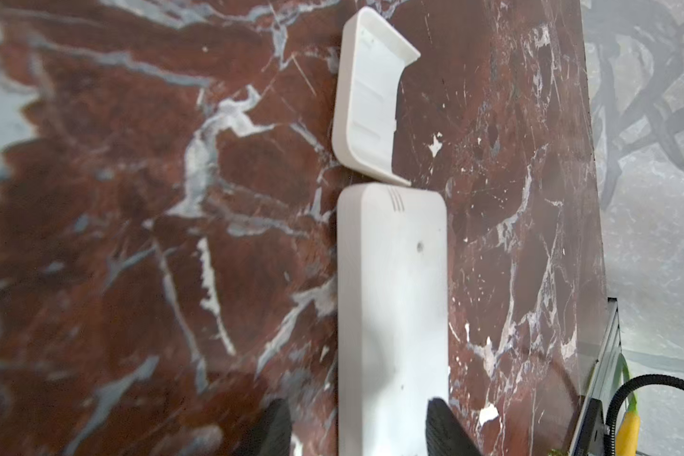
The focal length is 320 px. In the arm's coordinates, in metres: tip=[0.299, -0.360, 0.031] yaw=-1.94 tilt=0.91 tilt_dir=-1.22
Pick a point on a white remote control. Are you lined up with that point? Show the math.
White remote control: pixel (392, 321)
Where the gripper would land if lowered straight down: (313, 398)
Gap right in the picture ≈ 0.018 m
Gap up in the picture ≈ 0.024 m
Picture right, in the arm's axes = (cos(yaw), sin(yaw)) = (cos(-1.94), sin(-1.94)) = (-0.361, -0.933)
Picture up, in the arm's axes = (-sin(yaw), cos(yaw)) = (0.933, -0.361)
Move = gap right × picture right + gap up × picture up = 0.018 × (-0.361, -0.933) + 0.024 × (0.933, -0.361) = (0.016, -0.025) m
New position = tip + move = (0.299, -0.360) + (0.016, -0.025) = (0.315, -0.385) m
Length of the move = √(0.016² + (-0.025)²) = 0.030 m
Lined up (within 0.02 m)? 0.030 ≥ 0.02, so no
